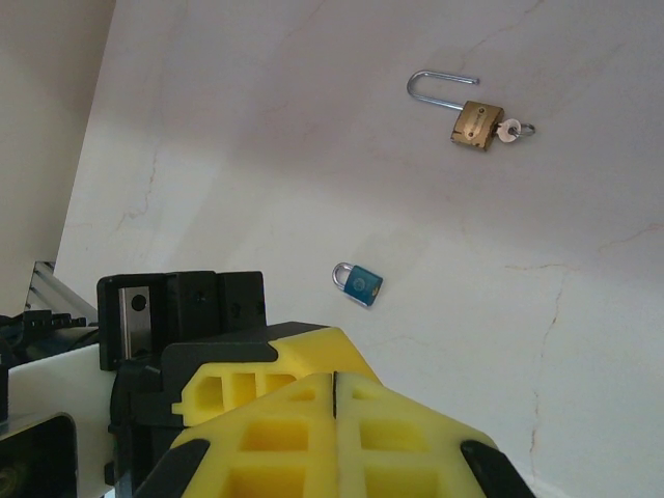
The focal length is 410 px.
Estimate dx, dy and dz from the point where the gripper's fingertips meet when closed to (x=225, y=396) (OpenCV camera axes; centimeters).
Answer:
(-3.3, 1.1, 2.7)

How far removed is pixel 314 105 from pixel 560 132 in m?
0.205

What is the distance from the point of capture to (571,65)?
0.259 m

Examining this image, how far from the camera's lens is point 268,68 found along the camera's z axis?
16.08 inches

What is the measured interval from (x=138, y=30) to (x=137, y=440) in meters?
0.585

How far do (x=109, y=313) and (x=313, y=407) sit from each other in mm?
104

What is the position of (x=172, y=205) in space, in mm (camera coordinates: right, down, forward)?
(-184, -50, 476)

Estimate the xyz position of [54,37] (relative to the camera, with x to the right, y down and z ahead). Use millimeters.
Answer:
(-397, -305, 582)

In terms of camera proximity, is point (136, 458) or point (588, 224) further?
point (588, 224)

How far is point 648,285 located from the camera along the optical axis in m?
0.228

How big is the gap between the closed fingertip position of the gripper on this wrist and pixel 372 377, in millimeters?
35

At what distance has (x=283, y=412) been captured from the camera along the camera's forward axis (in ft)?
0.236

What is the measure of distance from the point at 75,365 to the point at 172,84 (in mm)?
444

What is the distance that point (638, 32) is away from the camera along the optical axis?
0.790 feet

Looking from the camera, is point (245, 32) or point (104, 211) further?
point (104, 211)

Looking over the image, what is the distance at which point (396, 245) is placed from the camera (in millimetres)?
316

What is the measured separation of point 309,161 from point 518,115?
0.572 feet

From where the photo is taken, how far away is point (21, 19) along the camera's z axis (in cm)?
55.0

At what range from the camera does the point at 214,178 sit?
1.443 feet

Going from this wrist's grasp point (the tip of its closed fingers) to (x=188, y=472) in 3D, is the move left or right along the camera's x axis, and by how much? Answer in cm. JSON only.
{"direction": "left", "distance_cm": 2.1}

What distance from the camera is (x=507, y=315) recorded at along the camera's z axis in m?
0.268

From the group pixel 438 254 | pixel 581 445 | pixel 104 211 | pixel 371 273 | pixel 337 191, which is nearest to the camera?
pixel 581 445

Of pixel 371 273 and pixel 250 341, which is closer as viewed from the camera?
pixel 250 341

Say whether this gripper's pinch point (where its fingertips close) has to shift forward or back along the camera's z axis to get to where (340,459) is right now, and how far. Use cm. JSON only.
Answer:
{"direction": "back", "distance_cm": 3.5}

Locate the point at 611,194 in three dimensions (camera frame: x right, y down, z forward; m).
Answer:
(0.168, -0.033, 0.241)

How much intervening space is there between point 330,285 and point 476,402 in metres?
0.142

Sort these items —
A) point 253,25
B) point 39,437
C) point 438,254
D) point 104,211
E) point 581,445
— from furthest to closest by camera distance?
point 104,211 → point 253,25 → point 438,254 → point 581,445 → point 39,437
